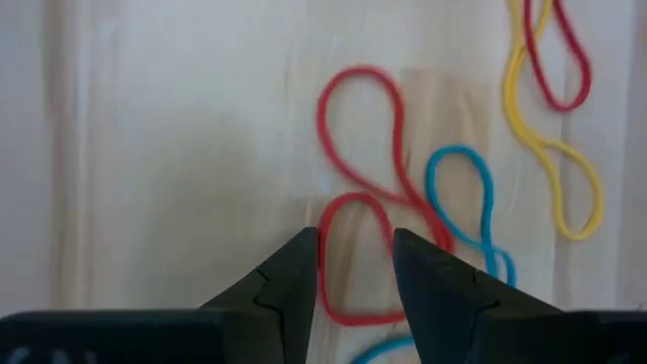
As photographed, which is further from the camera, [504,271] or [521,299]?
[504,271]

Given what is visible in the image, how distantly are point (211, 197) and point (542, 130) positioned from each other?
136 millimetres

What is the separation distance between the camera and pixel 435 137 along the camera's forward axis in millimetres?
119

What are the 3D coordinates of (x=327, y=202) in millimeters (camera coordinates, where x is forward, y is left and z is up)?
(106, 0, -6)

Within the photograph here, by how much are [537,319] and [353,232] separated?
6.8 centimetres

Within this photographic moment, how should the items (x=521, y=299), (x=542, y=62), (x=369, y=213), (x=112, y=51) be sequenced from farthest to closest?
(x=542, y=62)
(x=369, y=213)
(x=112, y=51)
(x=521, y=299)

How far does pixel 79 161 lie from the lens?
8.2cm

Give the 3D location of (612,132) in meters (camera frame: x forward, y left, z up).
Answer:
(0.155, -0.137, 0.025)

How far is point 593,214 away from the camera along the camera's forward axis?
15.4 centimetres

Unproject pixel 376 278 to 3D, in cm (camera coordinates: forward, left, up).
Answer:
(11.3, -1.7, -3.2)

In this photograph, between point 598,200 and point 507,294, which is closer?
point 507,294

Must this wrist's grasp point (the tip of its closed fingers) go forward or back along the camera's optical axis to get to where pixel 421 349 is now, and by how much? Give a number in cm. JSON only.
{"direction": "back", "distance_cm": 2.6}

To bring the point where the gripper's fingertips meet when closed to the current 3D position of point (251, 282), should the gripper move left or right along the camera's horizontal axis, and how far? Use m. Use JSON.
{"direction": "left", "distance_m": 0.026}

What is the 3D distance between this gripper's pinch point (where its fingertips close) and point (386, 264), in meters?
0.015

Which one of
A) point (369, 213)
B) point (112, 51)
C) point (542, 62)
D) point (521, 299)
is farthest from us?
point (542, 62)

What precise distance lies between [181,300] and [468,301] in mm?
75

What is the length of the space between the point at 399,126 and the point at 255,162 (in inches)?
2.02

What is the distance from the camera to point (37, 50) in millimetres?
78

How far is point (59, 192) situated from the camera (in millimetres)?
80

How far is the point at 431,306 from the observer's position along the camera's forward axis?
0.252 feet

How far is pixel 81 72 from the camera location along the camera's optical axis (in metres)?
0.081

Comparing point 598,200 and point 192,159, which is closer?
point 192,159

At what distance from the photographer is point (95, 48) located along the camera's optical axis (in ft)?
0.268

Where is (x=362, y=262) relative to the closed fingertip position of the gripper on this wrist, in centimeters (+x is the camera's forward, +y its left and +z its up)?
(0.2, -0.2, -0.7)

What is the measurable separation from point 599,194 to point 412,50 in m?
0.120

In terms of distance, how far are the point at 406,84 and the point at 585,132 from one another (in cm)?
9.8

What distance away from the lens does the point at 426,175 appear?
11.8 centimetres
